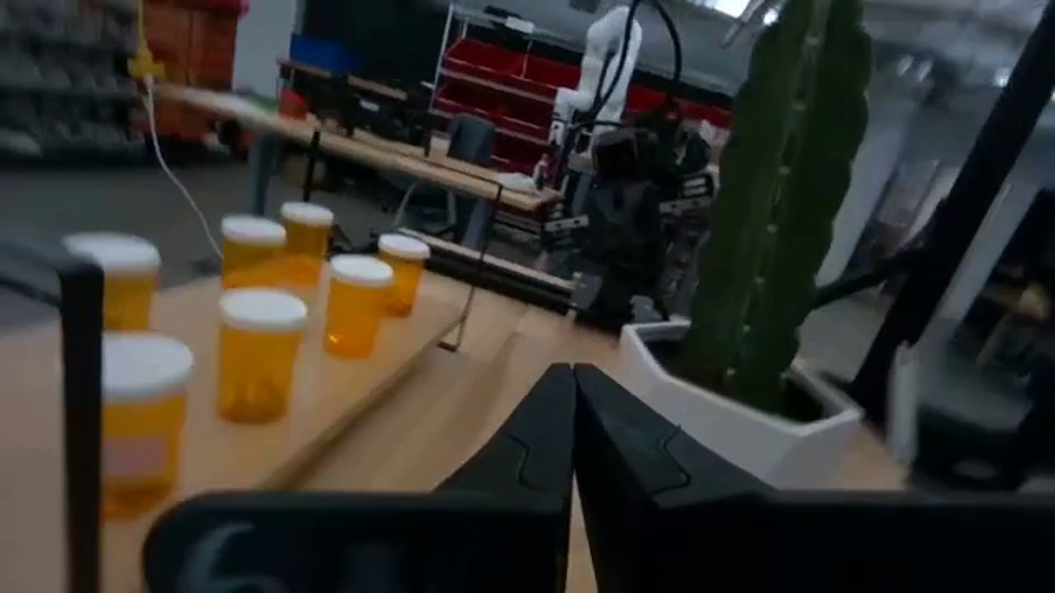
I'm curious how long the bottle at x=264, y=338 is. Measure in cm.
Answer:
7.7
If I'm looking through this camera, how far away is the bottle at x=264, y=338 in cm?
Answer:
28.2
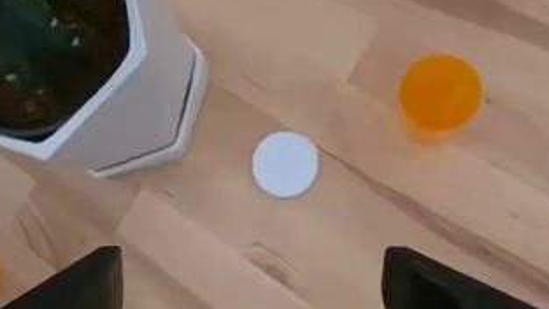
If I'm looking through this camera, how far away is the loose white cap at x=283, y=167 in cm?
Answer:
39.2
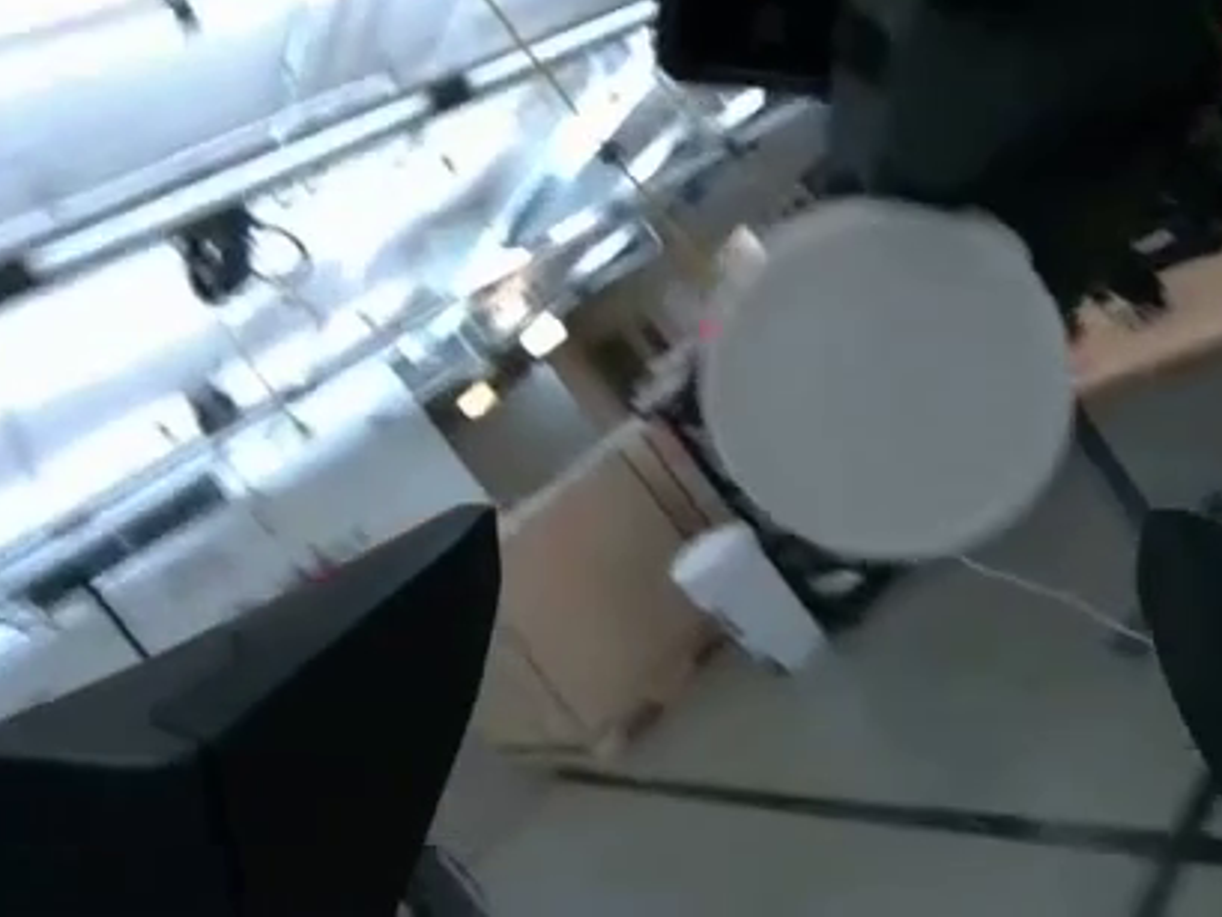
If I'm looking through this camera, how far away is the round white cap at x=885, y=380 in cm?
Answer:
11.5
